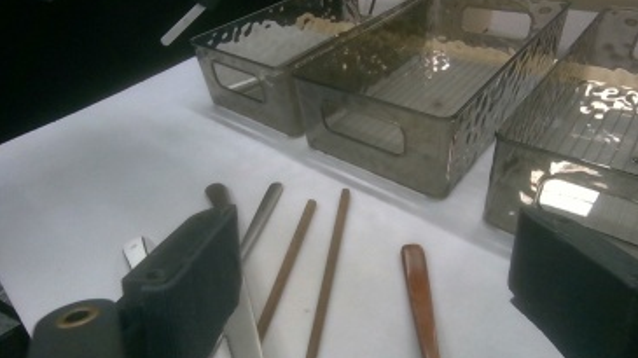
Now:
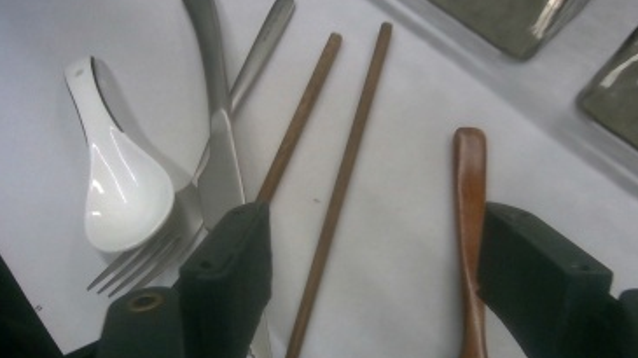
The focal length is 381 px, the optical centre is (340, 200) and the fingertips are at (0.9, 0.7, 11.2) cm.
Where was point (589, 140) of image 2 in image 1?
[499, 241]
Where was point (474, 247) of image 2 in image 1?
[427, 323]
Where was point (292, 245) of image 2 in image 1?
[290, 345]
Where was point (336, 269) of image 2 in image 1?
out of view
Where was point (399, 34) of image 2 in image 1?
[355, 194]
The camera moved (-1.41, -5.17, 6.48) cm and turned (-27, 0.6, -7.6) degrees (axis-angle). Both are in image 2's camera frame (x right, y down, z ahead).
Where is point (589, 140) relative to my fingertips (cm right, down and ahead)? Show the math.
In image 1: (499, 241)
Lens distortion: small
Without the rotation = (499, 241) rotated by (27, -0.6, 7.6) degrees = (507, 78)
Parallax in x = 507 − 589 = -82 px
Pixels from centre = 507 − 340 = 167 px
Depth = (focal length × move right − pixels from centre × move ahead) ÷ parallax = (381 × (-1.41) − 167 × 6.48) ÷ (-82) = (-537.21 − 1082.16) ÷ (-82) = -1619.37 ÷ (-82) = 19.7 cm
Right of the camera ≈ 13.0 cm
Down from the camera ≈ -3.2 cm
Offset = (right, down, depth) − fingertips = (13.0, -3.2, 19.7) − (0.9, 0.7, 11.2) = (12.1, -3.9, 8.5) cm
Between the fingers? no
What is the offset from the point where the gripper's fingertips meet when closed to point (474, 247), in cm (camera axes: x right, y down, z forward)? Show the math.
In image 1: (427, 323)
Lens distortion: small
Without the rotation = (427, 323) rotated by (27, -0.6, 7.6) degrees = (415, 149)
Parallax in y = 149 − 247 = -98 px
Pixels from centre = 149 − 200 = -51 px
Depth = (focal length × move down − pixels from centre × move ahead) ÷ parallax = (381 × (-5.17) − (-51) × 6.48) ÷ (-98) = (-1969.77 − (-330.48)) ÷ (-98) = -1639.29 ÷ (-98) = 16.7 cm
Right of the camera = (x − centre x) × depth ÷ focal length = (474 − 340) × 16.7 ÷ 381 = 5.9 cm
Down from the camera = (y − centre y) × depth ÷ focal length = (247 − 200) × 16.7 ÷ 381 = 2.1 cm
Offset = (right, down, depth) − fingertips = (5.9, 2.1, 16.7) − (0.9, 0.7, 11.2) = (5.0, 1.4, 5.5) cm
Between the fingers? no
